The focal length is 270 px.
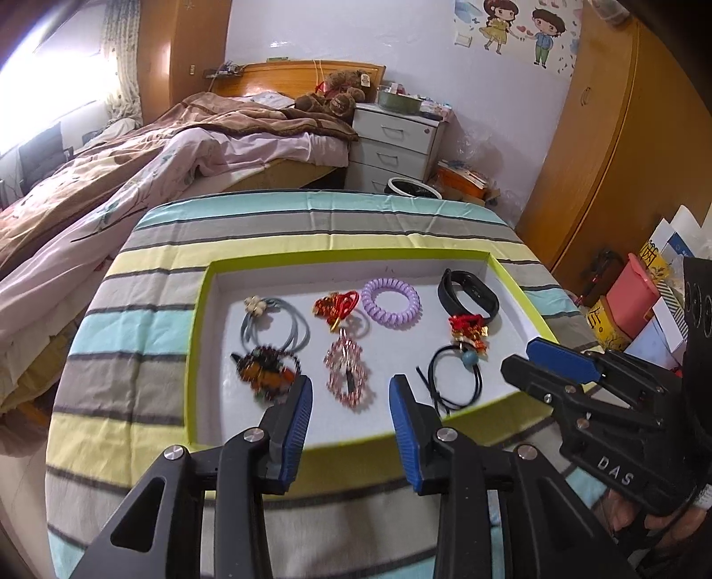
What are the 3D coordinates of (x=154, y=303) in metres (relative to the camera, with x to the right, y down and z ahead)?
(-0.178, -0.008, 0.198)

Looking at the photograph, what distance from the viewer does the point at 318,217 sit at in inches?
12.73

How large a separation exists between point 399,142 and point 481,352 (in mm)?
1177

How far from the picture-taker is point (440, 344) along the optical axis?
0.702ft

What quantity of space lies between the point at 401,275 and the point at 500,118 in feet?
5.14

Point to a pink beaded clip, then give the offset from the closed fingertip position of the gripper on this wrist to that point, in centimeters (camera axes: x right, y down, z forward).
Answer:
(348, 372), offset (-0.3, 0.6, 5.3)

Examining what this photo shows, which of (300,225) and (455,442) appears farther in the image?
(300,225)

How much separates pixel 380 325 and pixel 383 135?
1.19 m

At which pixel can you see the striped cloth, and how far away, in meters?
(311, 222), 0.314 meters

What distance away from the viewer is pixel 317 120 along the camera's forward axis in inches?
39.07

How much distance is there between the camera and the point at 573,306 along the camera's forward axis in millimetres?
288

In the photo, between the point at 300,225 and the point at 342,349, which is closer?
the point at 342,349

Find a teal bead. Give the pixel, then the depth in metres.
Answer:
(469,358), 0.197 metres

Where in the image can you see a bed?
(133, 170)

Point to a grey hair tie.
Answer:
(275, 326)

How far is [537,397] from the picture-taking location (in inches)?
4.66

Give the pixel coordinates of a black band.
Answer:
(471,291)

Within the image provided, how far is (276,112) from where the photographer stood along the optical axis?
1.02 m

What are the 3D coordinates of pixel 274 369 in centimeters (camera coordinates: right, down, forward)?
(-4.8, 3.5, 16.1)

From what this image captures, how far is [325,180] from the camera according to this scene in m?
1.19

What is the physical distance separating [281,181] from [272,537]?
1.02m

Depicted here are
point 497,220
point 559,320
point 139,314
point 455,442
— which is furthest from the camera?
point 497,220

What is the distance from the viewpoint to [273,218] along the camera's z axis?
31.0 centimetres
